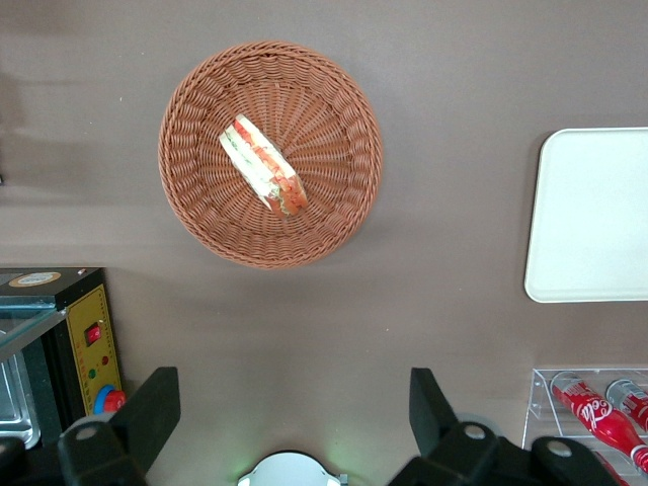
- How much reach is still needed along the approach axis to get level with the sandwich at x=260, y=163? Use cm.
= 33
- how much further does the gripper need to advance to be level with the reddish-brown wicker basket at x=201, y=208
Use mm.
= 408
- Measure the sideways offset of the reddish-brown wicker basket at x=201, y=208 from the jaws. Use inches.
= 6 left
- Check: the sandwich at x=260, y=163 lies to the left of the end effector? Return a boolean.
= true
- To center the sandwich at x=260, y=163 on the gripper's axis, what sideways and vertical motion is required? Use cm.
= 7 left; 10 up
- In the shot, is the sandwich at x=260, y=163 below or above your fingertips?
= above
